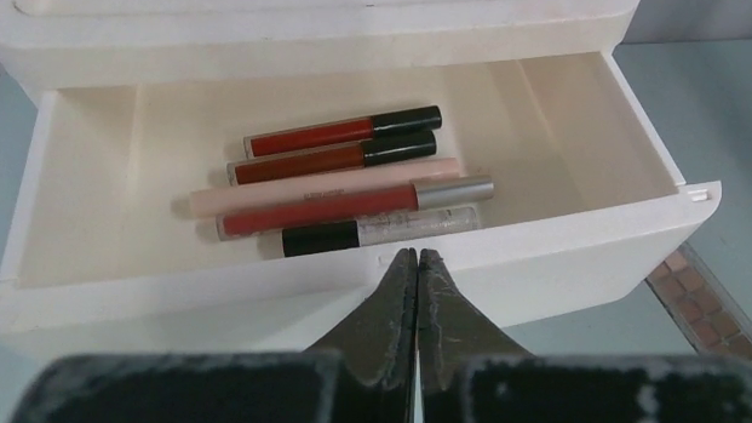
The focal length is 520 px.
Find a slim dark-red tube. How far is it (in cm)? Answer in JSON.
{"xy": [344, 206], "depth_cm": 25.4}
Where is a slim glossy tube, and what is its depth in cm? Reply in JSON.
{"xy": [219, 200], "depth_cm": 24.8}
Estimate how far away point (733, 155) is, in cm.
52.8
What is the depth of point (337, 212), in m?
0.25
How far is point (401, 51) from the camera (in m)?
0.21
